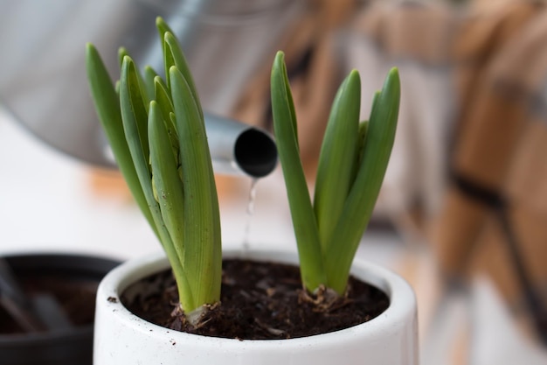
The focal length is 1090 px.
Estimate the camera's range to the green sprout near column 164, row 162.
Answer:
39.7 centimetres
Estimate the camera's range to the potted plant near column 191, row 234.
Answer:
41.0 centimetres
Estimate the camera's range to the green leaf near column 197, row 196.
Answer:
40.2 centimetres
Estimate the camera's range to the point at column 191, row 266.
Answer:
41.7 centimetres
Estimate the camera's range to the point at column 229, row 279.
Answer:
47.7 centimetres
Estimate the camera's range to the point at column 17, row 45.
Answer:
59.0 centimetres
